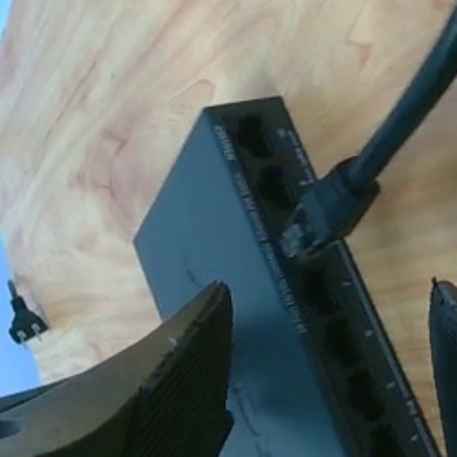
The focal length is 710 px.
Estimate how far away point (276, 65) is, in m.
0.208
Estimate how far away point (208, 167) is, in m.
0.201
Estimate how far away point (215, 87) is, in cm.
24.4
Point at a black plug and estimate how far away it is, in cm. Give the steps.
Location: (331, 208)
Edges: (304, 192), (346, 234)
Span in pixels = √((346 - 304)² + (234 - 192)²) = 59 px
Real span ≈ 1.4 cm
Distance from the camera = focal length × real span / span in pixels = 710 × 1.4 / 59 = 16.8 cm
